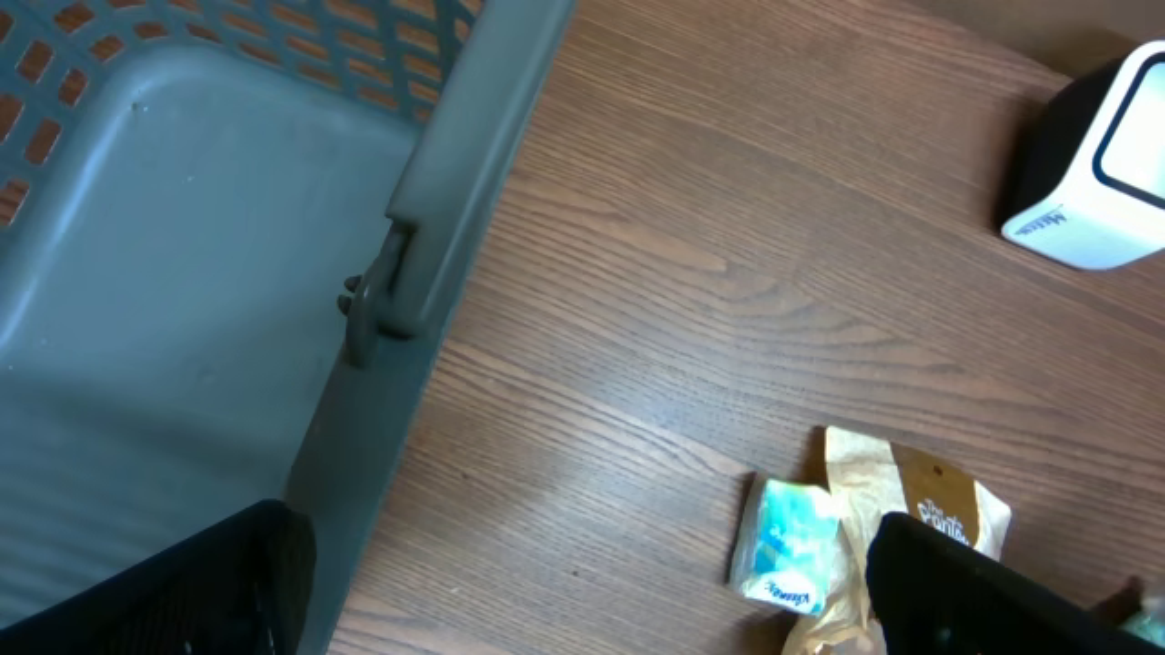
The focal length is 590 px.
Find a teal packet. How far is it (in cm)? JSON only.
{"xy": [783, 557], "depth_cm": 35.0}
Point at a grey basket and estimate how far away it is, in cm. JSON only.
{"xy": [224, 126], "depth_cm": 34.8}
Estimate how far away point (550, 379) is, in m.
0.380
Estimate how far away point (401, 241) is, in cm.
16.3
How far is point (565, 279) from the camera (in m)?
0.390
